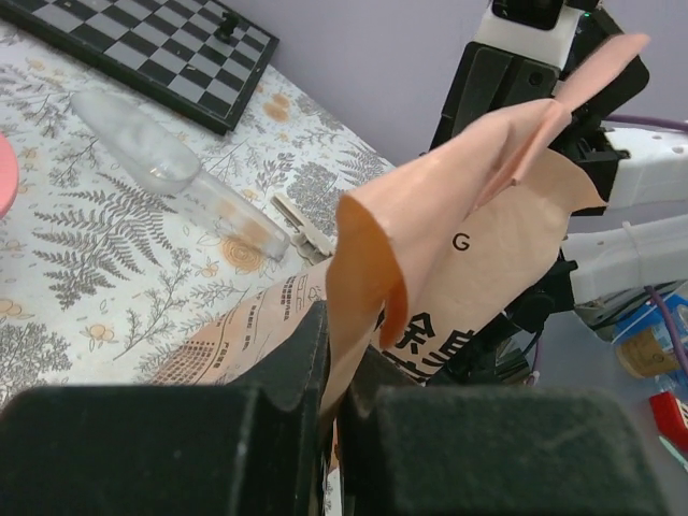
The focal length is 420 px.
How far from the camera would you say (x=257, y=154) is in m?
0.529

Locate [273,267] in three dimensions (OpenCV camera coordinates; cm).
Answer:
(-6.3, 0.5, 43.1)

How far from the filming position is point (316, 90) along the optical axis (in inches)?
29.05

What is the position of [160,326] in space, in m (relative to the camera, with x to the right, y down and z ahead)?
(-0.138, 0.051, 0.331)

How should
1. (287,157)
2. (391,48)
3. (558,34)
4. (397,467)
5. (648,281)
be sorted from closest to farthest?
(397,467), (558,34), (648,281), (287,157), (391,48)

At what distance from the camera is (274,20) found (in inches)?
27.57

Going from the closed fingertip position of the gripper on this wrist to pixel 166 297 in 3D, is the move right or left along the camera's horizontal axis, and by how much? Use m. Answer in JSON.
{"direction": "left", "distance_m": 0.139}

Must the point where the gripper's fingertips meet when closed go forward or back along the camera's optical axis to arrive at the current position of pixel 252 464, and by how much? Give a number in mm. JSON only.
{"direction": "back", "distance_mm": 117}

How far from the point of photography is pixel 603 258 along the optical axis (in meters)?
0.426

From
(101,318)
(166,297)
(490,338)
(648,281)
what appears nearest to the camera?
(101,318)

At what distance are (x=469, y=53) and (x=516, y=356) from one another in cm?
42.3

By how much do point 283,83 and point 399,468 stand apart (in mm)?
718

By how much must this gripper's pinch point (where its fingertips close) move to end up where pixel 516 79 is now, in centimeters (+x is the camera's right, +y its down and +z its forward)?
(11.3, -13.0, 10.8)

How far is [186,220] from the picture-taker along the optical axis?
1.334ft

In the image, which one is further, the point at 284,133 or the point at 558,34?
the point at 284,133

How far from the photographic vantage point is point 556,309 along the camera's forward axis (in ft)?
1.497

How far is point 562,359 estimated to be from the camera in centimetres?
63.3

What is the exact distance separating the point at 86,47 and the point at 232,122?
166mm

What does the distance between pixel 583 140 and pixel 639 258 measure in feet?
0.491

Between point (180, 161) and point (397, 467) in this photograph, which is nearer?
point (397, 467)

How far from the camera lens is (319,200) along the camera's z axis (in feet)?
1.776

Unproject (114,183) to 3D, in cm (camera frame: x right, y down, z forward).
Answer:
(-20.5, -7.3, 38.8)

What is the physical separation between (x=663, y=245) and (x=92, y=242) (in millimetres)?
523

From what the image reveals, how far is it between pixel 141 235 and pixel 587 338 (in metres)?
0.715

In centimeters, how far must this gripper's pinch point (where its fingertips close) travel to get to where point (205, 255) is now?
27.5

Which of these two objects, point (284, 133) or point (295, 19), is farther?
point (295, 19)

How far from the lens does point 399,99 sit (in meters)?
0.696
